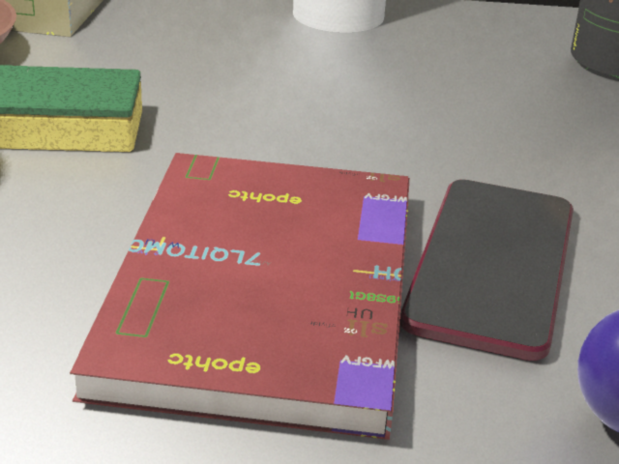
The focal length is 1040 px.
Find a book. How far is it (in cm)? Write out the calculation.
Position in the image: (257, 299)
Edges: (117, 274), (400, 308)
Size in pixels = sqrt((400 - 117)^2 + (308 - 274)^2) = 285 px
Actual size: about 13.7 cm
Distance from the camera = focal length * actual size / size in pixels = 1040 * 13.7 / 285 = 50.0 cm
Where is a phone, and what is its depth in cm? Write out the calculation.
Position in the image: (491, 271)
Edges: (422, 254), (561, 282)
Size in pixels = sqrt((561 - 422)^2 + (282 - 254)^2) = 142 px
Actual size: about 7.3 cm
Distance from the camera = focal length * actual size / size in pixels = 1040 * 7.3 / 142 = 53.5 cm
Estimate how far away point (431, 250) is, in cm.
55.2
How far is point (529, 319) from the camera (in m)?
0.505
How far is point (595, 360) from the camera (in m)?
0.432
